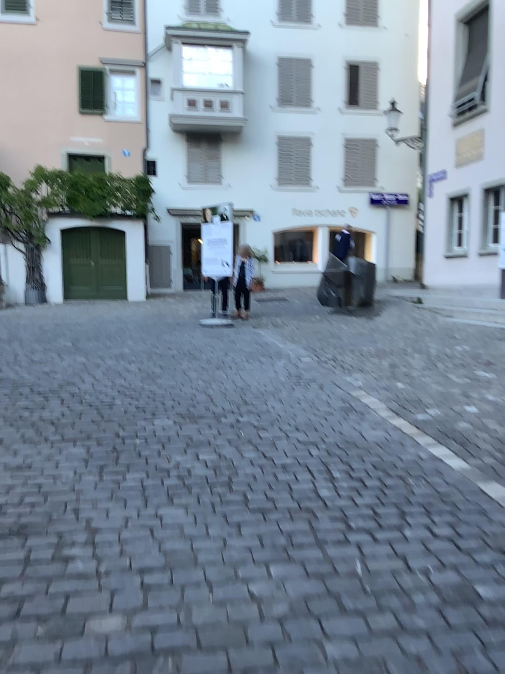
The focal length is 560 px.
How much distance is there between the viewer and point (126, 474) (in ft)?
11.0

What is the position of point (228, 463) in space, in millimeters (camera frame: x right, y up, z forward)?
(-144, -848, 3539)

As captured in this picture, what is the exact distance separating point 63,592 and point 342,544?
1222 millimetres

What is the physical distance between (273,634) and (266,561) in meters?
0.47

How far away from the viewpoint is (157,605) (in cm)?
210

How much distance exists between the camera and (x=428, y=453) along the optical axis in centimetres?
379

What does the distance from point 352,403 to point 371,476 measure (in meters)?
1.63

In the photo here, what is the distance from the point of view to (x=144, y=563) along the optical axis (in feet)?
7.82

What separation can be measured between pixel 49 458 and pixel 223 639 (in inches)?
81.6

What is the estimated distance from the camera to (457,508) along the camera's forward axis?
2.99 metres

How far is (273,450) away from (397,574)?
5.00ft

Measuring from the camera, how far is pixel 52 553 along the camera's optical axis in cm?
246

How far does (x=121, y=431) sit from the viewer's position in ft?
13.5

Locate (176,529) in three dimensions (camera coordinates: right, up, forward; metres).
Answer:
(-0.36, -0.96, 2.69)

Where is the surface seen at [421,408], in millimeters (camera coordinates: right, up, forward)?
(1462, -677, 4812)

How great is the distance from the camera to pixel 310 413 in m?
4.66

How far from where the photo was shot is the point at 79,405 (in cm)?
480
